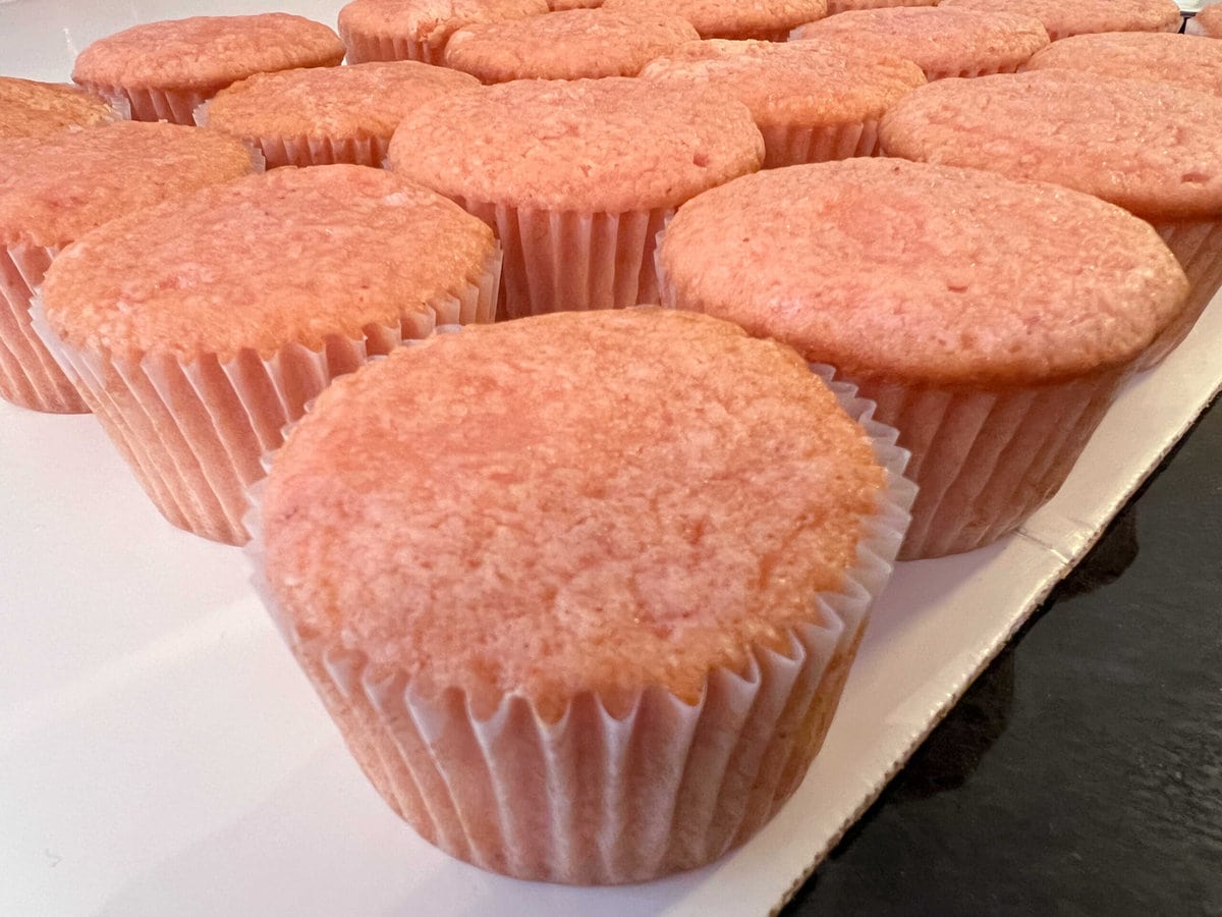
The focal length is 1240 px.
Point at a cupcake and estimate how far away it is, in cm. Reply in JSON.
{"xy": [579, 583], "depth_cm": 13.0}
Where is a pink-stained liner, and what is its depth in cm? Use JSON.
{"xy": [598, 753], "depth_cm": 12.9}
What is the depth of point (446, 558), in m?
0.13
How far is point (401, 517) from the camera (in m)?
0.14
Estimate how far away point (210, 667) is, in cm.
17.1
